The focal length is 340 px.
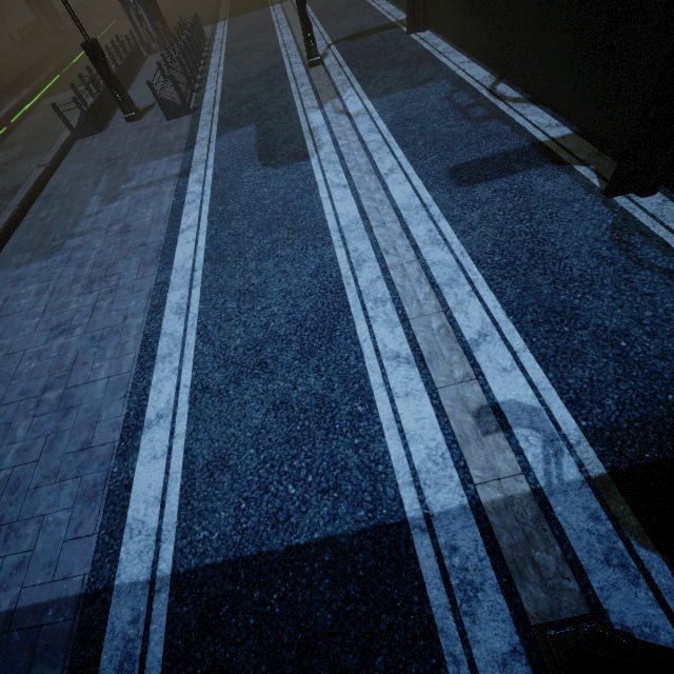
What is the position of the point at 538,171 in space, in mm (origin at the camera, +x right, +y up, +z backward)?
(4124, 3391, -6891)

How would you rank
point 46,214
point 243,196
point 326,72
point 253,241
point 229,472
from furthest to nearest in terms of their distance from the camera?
point 326,72
point 46,214
point 243,196
point 253,241
point 229,472

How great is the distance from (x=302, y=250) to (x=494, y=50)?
8808 mm

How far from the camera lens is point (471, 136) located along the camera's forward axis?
8.14 meters

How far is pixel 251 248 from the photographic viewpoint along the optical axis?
23.7 feet

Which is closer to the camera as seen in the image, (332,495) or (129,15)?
(332,495)

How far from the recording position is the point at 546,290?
5188 millimetres

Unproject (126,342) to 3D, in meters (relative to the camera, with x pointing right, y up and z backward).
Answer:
(-3.91, -0.11, -6.28)

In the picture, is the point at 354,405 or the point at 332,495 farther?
the point at 354,405

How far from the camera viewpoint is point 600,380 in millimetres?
4250

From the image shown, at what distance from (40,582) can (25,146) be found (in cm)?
2312

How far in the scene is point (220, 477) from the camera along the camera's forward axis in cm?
446

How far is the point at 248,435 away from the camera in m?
4.73

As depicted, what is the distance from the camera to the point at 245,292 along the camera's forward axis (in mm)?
6457

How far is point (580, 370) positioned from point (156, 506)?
19.0ft

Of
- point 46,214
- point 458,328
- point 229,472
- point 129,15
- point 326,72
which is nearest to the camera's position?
point 229,472

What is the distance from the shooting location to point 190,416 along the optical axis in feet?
16.7

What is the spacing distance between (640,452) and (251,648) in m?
4.62

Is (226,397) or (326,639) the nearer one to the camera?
(326,639)

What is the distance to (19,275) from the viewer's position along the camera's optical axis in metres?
8.40

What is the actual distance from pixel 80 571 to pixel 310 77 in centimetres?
1548

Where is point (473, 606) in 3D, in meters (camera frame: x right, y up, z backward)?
(1.32, -2.60, -3.26)

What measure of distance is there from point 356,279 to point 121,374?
443 cm
